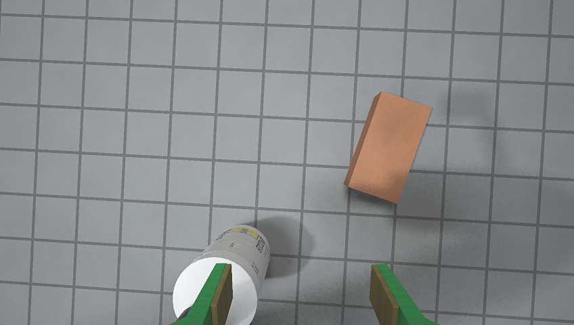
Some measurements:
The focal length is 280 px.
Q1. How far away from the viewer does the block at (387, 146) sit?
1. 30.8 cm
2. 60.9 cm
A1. 1

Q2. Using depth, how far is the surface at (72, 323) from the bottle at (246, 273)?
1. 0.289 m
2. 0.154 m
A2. 1

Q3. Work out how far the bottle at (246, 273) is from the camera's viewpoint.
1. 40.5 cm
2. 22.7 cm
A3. 2

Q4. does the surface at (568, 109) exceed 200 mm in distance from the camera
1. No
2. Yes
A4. 2

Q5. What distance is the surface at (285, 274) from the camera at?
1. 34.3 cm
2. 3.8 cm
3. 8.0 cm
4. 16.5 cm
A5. 1

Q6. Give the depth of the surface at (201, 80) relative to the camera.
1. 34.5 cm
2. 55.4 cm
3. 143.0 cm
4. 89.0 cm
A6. 1

